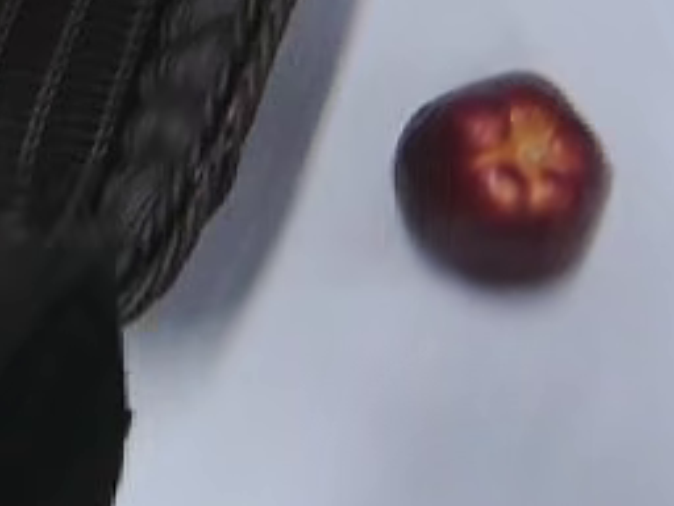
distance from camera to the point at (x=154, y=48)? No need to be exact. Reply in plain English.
Depth: 0.42 m.

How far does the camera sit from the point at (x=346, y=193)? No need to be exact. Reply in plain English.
0.40 m, roughly.

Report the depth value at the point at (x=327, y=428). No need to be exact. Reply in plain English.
The point at (x=327, y=428) sits about 0.40 m away.

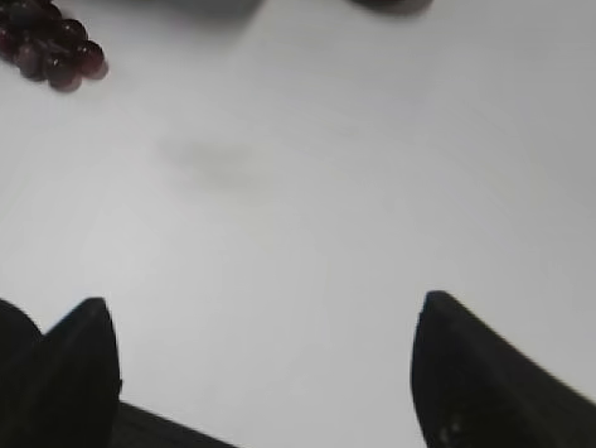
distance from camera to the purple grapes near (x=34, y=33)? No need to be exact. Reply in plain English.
Depth: 0.32 m.

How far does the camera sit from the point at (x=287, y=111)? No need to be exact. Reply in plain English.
0.33 m, roughly.

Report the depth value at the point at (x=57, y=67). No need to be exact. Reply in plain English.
The point at (x=57, y=67) sits about 0.32 m away.

